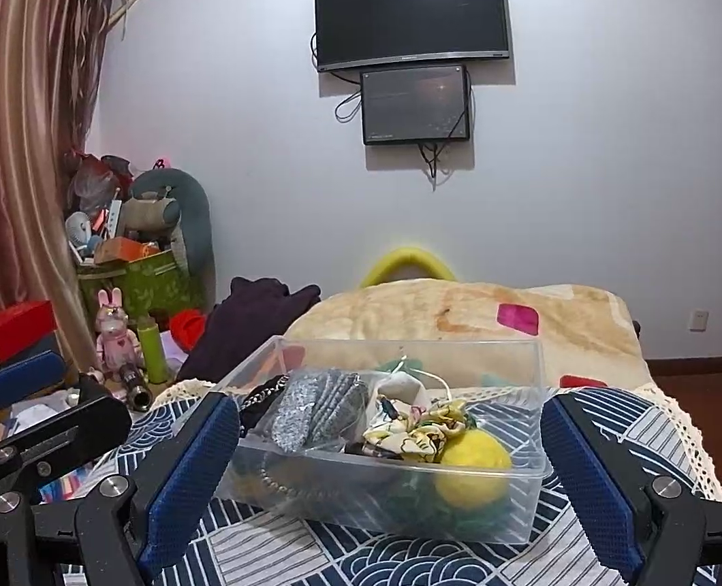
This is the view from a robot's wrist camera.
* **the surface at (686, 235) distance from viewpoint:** 1.30 metres
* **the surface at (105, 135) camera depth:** 1.86 metres
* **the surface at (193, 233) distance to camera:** 1.71 metres
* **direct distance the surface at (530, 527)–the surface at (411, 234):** 1.46 metres
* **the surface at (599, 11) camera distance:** 1.14 metres
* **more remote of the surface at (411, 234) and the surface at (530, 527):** the surface at (411, 234)
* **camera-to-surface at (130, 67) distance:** 1.72 metres
